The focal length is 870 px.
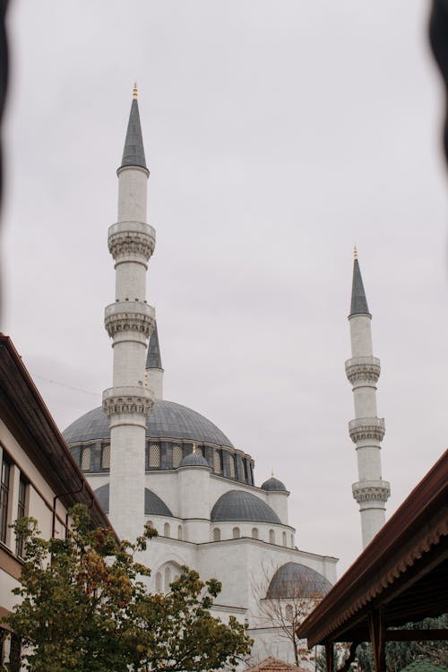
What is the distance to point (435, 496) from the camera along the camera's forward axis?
4531 mm

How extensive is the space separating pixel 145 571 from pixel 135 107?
93.0 ft

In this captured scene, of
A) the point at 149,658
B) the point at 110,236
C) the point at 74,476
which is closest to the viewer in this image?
the point at 149,658

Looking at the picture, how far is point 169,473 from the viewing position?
165ft

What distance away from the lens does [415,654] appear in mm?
26938

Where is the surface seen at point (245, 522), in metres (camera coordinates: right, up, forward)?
(1.19, -10.53, 48.81)

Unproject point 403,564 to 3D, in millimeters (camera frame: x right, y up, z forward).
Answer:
(1227, -1558, 5918)

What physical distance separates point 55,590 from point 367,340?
36.1 meters

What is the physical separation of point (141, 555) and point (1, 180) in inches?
1609

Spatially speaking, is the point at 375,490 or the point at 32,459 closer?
the point at 32,459

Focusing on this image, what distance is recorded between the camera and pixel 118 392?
3422 cm

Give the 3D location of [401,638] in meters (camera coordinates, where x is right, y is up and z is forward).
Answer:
(2.26, -3.85, 11.02)

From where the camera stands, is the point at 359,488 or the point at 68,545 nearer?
the point at 68,545

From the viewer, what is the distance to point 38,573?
1289cm

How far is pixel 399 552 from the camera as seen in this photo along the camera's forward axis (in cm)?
605

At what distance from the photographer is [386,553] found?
625 cm

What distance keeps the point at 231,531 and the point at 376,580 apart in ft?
139

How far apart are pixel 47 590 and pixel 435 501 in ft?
30.5

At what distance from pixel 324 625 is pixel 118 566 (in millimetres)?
4500

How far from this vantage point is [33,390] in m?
12.9

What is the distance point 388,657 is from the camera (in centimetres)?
2703

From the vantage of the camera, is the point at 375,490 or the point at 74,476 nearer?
the point at 74,476

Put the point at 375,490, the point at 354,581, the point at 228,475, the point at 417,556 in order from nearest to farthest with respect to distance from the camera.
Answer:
the point at 417,556
the point at 354,581
the point at 375,490
the point at 228,475
